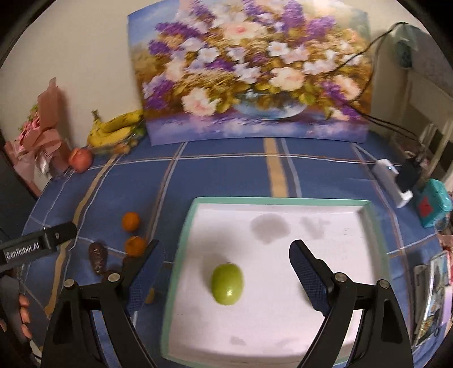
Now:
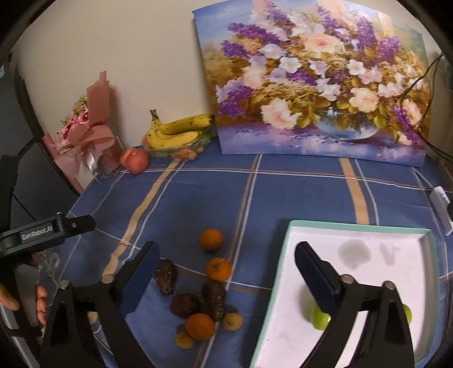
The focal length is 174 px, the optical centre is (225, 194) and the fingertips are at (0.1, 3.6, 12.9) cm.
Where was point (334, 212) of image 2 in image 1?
[250, 188]
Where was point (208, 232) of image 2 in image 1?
[128, 215]
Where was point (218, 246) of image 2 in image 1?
[136, 226]
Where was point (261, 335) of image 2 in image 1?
[167, 309]
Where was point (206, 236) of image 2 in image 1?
[126, 218]
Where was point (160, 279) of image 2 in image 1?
[93, 260]
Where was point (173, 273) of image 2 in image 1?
[102, 253]
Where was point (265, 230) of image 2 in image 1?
[179, 210]
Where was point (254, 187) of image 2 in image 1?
[172, 173]
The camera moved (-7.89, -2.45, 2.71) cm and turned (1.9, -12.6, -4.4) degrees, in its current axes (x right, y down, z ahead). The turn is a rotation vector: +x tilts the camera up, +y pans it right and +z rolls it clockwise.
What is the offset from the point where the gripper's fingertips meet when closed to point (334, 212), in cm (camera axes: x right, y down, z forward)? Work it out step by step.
Match in image 1: (250, 188)
Lens distortion: too large to triangulate
Depth by eye ≈ 24.0 cm
Right of the camera ≈ 17.7 cm
Down from the camera ≈ 2.9 cm
Offset = (right, down, depth) − fingertips = (17.7, 2.9, 24.0) − (0.1, 3.6, 12.9) = (17.6, -0.7, 11.1) cm
Would closing now pinch that exact spot? no
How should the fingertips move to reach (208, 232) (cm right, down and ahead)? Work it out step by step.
Match in image 1: (128, 215)
Lens distortion: too large to triangulate
Depth by eye ≈ 25.1 cm
Right of the camera ≈ -2.6 cm
Down from the camera ≈ 5.7 cm
Offset = (right, down, depth) − fingertips = (-2.6, 5.7, 25.1) − (0.1, 3.6, 12.9) = (-2.7, 2.1, 12.2) cm
Would closing now pinch that exact spot? no
